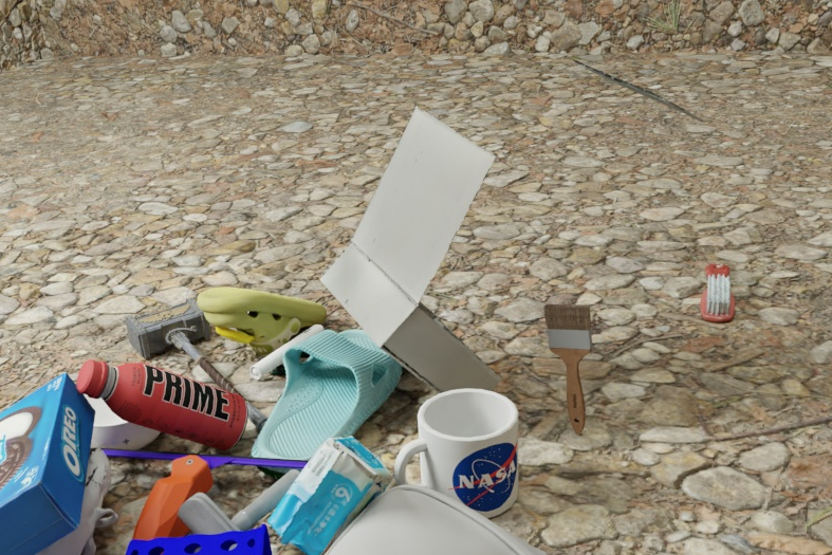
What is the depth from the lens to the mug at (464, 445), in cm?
90.7
